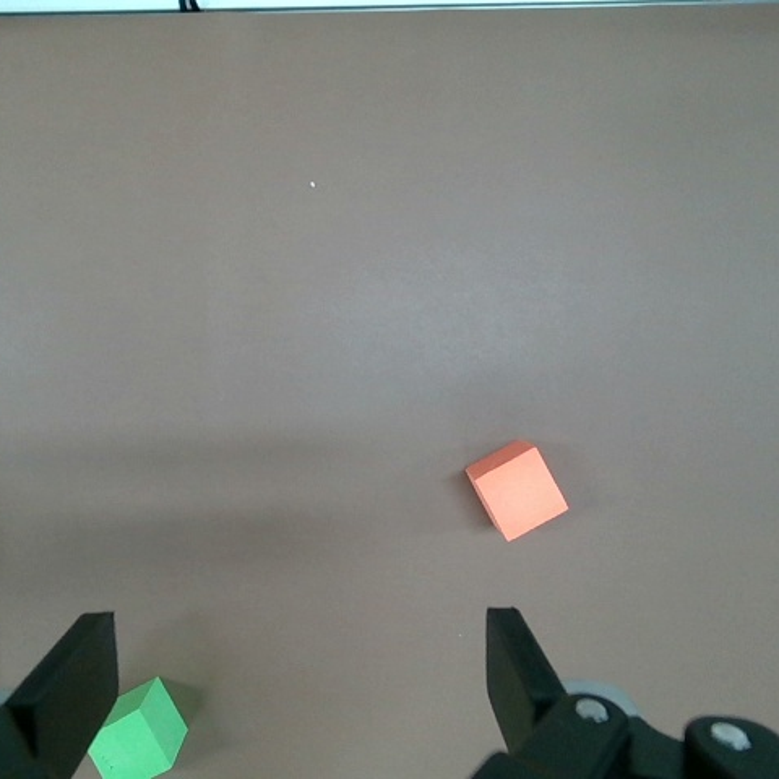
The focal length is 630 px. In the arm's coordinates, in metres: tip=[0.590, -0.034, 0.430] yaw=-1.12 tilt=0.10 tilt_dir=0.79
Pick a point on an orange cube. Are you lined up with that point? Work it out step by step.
Orange cube: at (518, 490)
Going straight down, the gripper lands at: (343, 445)
Error right in the image ≈ 0.151 m
Error up in the image ≈ -0.034 m
Image right, in the arm's axes = (cos(yaw), sin(yaw)) = (cos(-1.12), sin(-1.12)) = (0.436, -0.900)
Image up, in the arm's axes = (-sin(yaw), cos(yaw)) = (0.900, 0.436)
Move = error right × image right + error up × image up = 0.151 × (0.436, -0.900) + (-0.034) × (0.900, 0.436) = (0.035, -0.151) m
Target = tip + move = (0.590, -0.034) + (0.035, -0.151) = (0.625, -0.185) m
Length of the move = √(0.035² + (-0.151)²) = 0.155 m
Lined up (within 0.02 m)? 0.155 ≥ 0.02, so no
